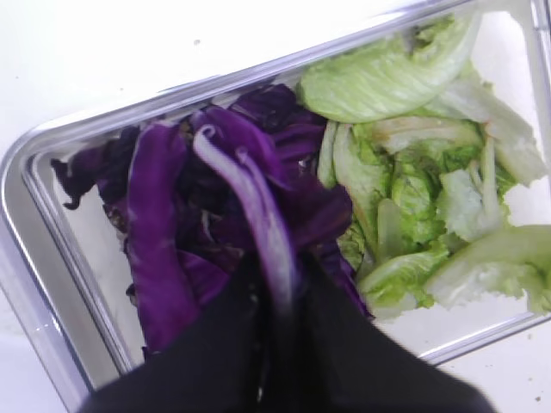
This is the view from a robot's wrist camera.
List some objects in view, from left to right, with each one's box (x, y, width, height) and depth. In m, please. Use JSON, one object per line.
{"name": "clear plastic container", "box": [0, 0, 551, 410], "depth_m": 0.194}
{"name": "green lettuce piece", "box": [297, 13, 183, 110], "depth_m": 0.173}
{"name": "green lettuce piece", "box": [317, 120, 21, 68], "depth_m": 0.183}
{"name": "green lettuce piece", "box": [333, 124, 59, 137], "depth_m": 0.188}
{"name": "green lettuce piece", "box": [337, 215, 30, 55], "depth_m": 0.196}
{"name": "green lettuce piece", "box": [357, 242, 92, 76], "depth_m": 0.192}
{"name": "green lettuce piece", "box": [372, 116, 110, 39], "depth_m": 0.175}
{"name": "green lettuce piece", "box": [377, 199, 29, 63], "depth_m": 0.194}
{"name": "green lettuce piece", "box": [391, 162, 54, 90], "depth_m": 0.188}
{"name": "green lettuce piece", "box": [426, 225, 125, 88], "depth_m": 0.169}
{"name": "green lettuce piece", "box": [430, 76, 117, 110], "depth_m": 0.177}
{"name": "green lettuce piece", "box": [437, 138, 69, 104], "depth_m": 0.181}
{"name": "green lettuce piece", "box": [443, 145, 39, 27], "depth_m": 0.182}
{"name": "green lettuce piece", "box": [496, 164, 22, 36], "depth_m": 0.186}

